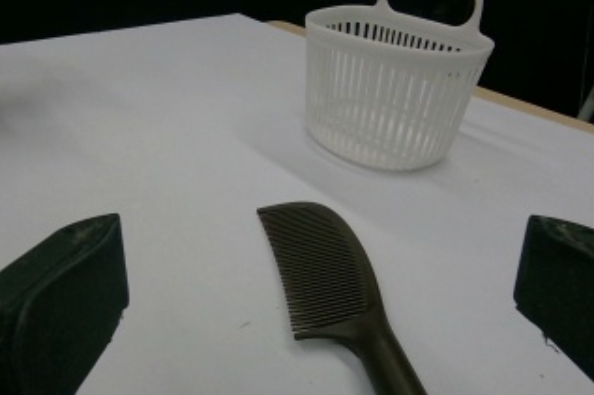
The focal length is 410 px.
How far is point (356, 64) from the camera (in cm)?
27.9
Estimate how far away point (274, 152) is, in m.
0.335
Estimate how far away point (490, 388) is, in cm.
17.9
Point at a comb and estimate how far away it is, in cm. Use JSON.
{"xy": [330, 276], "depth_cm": 21.7}
